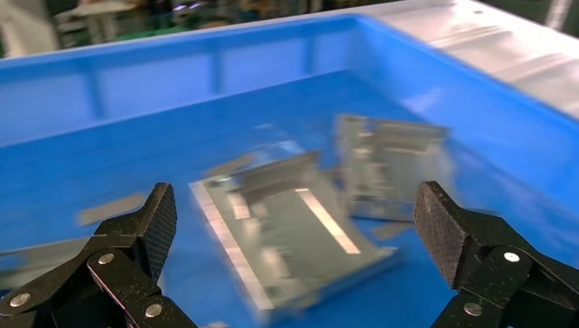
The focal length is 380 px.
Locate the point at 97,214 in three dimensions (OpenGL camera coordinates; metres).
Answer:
(-0.133, -0.035, -0.253)

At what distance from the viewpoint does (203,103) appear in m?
0.375

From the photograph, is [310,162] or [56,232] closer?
[56,232]

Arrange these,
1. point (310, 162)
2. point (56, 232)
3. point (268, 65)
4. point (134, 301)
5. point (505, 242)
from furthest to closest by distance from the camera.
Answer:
point (268, 65)
point (310, 162)
point (56, 232)
point (505, 242)
point (134, 301)

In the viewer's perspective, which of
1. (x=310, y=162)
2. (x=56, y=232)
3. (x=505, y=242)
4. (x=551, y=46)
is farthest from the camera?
(x=551, y=46)

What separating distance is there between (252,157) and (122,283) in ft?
0.757

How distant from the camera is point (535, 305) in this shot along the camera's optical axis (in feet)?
0.331

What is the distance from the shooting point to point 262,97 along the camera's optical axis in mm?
397

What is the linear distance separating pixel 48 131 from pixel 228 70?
0.563ft

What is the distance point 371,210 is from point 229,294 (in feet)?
0.386

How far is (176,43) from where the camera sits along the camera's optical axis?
0.331m

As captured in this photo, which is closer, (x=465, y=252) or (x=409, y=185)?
(x=465, y=252)

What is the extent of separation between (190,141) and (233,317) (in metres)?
0.168

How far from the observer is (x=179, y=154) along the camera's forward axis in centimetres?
31.2

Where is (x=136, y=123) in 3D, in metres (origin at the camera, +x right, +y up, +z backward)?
(-0.140, 0.037, -0.337)

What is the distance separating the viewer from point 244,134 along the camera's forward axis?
1.132ft

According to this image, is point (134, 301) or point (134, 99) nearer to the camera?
point (134, 301)

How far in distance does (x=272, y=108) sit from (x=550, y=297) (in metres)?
0.310

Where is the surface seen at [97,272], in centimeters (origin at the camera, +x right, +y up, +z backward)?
(-5.1, -2.9, -9.6)

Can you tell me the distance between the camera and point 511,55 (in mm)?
584

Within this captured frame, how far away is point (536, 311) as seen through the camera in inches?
3.99

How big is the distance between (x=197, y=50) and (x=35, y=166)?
16.8 centimetres

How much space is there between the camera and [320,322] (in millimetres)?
214
